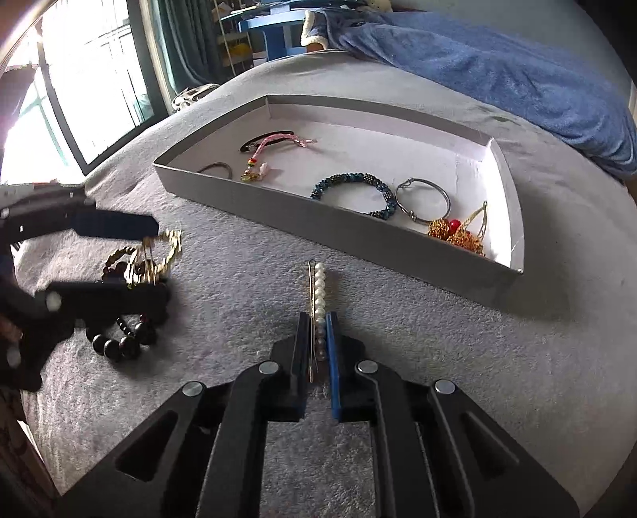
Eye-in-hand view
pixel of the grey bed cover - [437, 359]
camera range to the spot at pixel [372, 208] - 17.2 centimeters
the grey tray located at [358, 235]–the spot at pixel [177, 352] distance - 12.0 centimeters
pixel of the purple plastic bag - No purple plastic bag visible
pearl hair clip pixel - [318, 303]
